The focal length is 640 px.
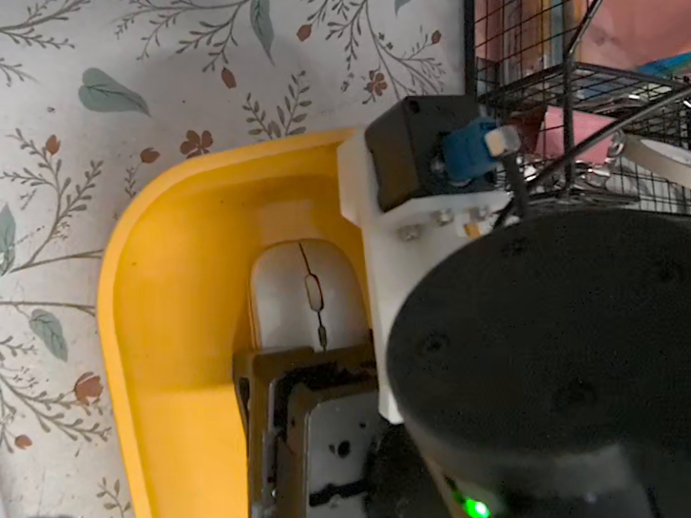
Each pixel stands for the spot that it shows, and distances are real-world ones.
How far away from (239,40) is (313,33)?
42 mm

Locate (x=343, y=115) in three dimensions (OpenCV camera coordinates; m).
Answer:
(-0.003, -0.070, 0.328)

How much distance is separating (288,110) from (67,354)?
0.148 m

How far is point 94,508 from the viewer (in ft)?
0.861

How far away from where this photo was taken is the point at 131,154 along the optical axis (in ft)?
0.897

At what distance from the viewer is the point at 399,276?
0.189 meters

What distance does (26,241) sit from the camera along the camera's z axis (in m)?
0.250

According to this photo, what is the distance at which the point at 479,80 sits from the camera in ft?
1.205

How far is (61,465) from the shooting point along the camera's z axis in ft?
0.841

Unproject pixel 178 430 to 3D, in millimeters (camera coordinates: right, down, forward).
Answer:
(-70, 65, 262)

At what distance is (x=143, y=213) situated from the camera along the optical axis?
0.687ft

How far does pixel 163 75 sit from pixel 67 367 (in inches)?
5.03

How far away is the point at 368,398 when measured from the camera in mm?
194

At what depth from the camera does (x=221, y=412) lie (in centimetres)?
27.2

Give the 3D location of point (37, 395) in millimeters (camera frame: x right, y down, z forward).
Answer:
(-126, 52, 252)

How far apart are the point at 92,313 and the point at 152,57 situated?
0.364 ft

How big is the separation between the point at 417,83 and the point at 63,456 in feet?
0.810
